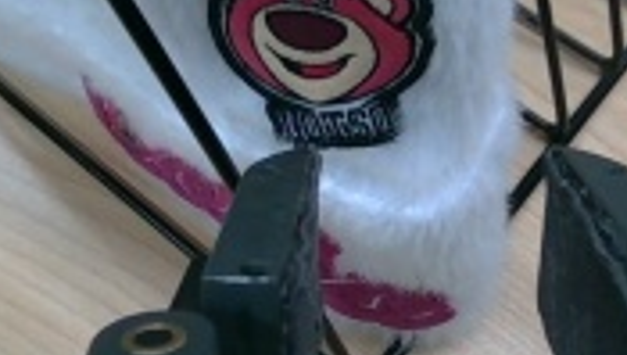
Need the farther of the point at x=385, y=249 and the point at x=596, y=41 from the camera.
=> Out of the point at x=385, y=249 and the point at x=596, y=41, the one further from the camera is the point at x=596, y=41.
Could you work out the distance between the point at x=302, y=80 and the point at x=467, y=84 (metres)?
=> The distance from the point at x=302, y=80 to the point at x=467, y=84 is 0.027m.
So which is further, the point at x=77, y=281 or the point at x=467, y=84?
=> Of the point at x=77, y=281 and the point at x=467, y=84, the camera is farther from the point at x=77, y=281.
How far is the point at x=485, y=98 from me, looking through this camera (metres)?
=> The distance between the lens and the point at x=485, y=98 is 0.132m.
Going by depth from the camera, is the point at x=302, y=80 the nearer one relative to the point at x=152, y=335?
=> no
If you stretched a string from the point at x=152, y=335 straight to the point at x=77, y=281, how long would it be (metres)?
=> The distance from the point at x=152, y=335 to the point at x=77, y=281 is 0.144m.
